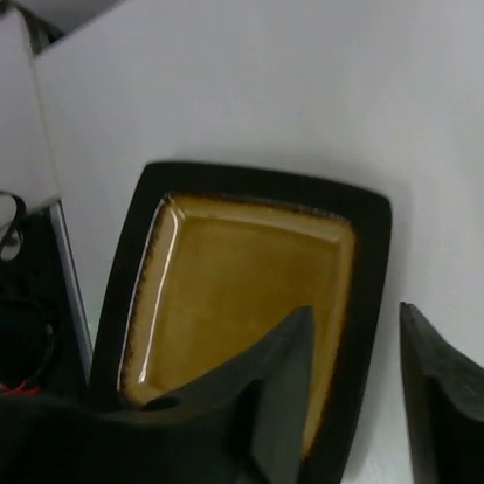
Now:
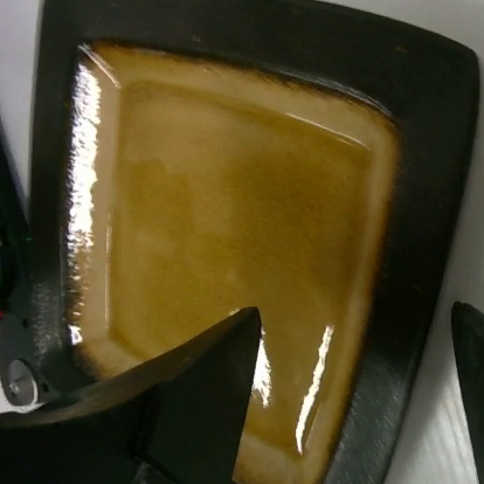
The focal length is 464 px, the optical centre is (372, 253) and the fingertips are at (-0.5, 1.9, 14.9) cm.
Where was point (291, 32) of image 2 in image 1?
[300, 188]
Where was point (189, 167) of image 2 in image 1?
[226, 264]
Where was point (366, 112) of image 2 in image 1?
[339, 224]
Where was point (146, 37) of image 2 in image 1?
[213, 192]
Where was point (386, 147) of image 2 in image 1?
[350, 239]
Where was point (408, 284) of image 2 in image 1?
[359, 324]
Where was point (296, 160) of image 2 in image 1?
[296, 253]
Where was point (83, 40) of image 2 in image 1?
[167, 192]
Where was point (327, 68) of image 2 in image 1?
[320, 203]
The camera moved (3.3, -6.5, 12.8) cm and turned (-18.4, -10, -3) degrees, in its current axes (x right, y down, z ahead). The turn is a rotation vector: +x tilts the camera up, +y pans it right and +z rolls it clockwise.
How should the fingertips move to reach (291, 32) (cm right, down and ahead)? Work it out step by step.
Same point in image 1: (300, 188)
Lens distortion: small
Without the rotation = (300, 188) rotated by (18.4, 10, 3) degrees = (387, 22)
Shift in x = 387 - 291 = 96 px
Pixels from centre = 387 - 372 = 15 px
Depth = (focal length · move right - pixels from centre · move ahead) / shift = (464 · 3.3 - 15 · 12.8) / 96 = (1531.2 - 192) / 96 = 1339.2 / 96 = 14.0 cm
Right of the camera = (x - centre x) · depth / focal length = (291 - 372) · 14.0 / 464 = -2.4 cm
Down from the camera = (y - centre y) · depth / focal length = (32 - 253) · 14.0 / 464 = -6.7 cm
Offset = (right, down, depth) - fingertips = (-2.4, -6.7, 14.0) - (-0.5, 1.9, 14.9) = (-1.9, -8.6, -0.9) cm
Between the fingers? no
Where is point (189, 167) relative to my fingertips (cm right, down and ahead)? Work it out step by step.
Same point in image 1: (226, 264)
Lens distortion: small
Without the rotation = (226, 264) rotated by (18.4, 10, 3) degrees = (311, 107)
Shift in x = 311 - 189 = 122 px
Pixels from centre = 311 - 372 = -61 px
Depth = (focal length · move right - pixels from centre · move ahead) / shift = (464 · 3.3 - (-61) · 12.8) / 122 = (1531.2 - (-780.8)) / 122 = 2312 / 122 = 19.0 cm
Right of the camera = (x - centre x) · depth / focal length = (189 - 372) · 19.0 / 464 = -7.5 cm
Down from the camera = (y - centre y) · depth / focal length = (167 - 253) · 19.0 / 464 = -3.5 cm
Offset = (right, down, depth) - fingertips = (-7.5, -3.5, 19.0) - (-0.5, 1.9, 14.9) = (-7.0, -5.4, 4.1) cm
Between the fingers? no
